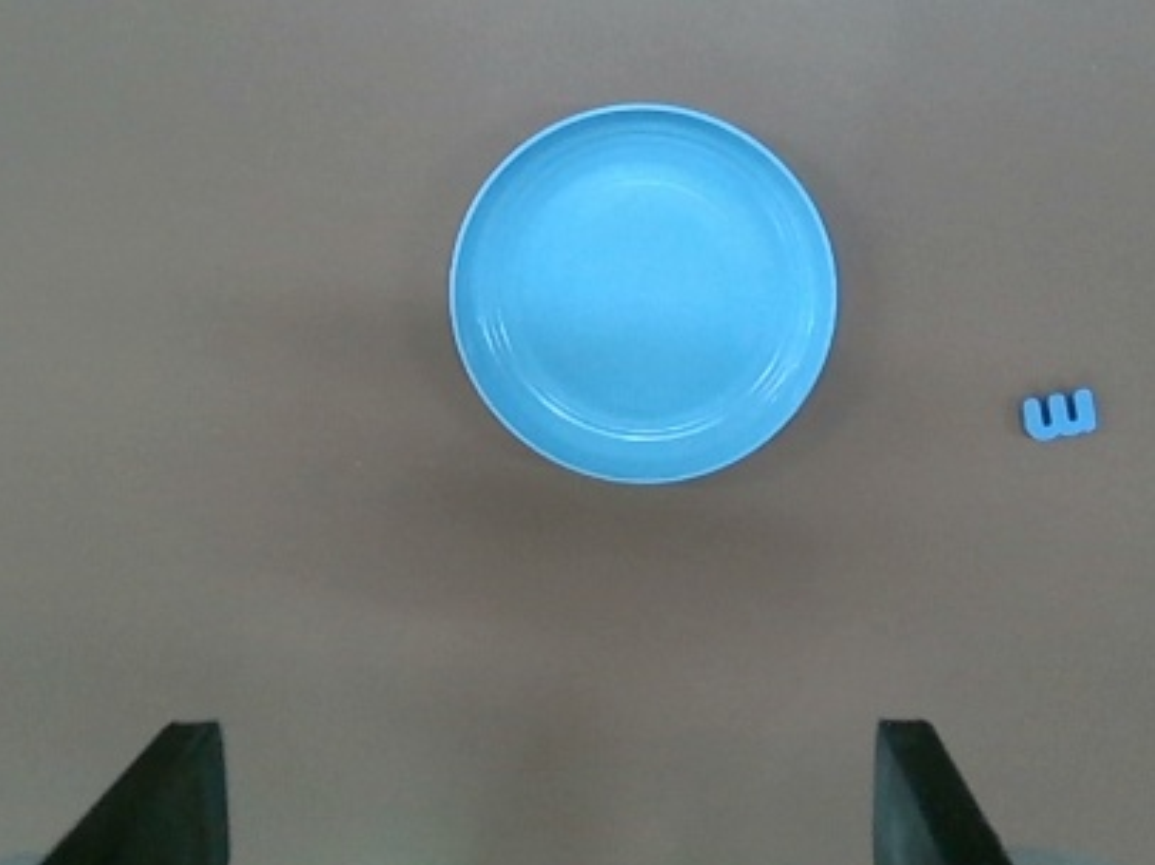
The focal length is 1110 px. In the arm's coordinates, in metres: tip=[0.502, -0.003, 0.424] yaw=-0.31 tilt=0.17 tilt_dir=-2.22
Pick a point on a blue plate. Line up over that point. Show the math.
Blue plate: at (644, 271)
Where the gripper would land: (649, 246)
Offset right in the picture ≈ -0.003 m
Offset up in the picture ≈ -0.014 m
Picture right, in the arm's axes = (cos(yaw), sin(yaw)) = (cos(-0.31), sin(-0.31)) = (0.952, -0.305)
Picture up, in the arm's axes = (-sin(yaw), cos(yaw)) = (0.305, 0.952)
Move = offset right * picture right + offset up * picture up = -0.003 * (0.952, -0.305) + (-0.014) * (0.305, 0.952) = (-0.007, -0.012) m
Goal = tip + move = (0.502, -0.003) + (-0.007, -0.012) = (0.495, -0.015) m
Length of the move = sqrt((-0.007)^2 + (-0.012)^2) = 0.014 m
Lined up already (within 0.02 m)? 0.014 < 0.02, so yes
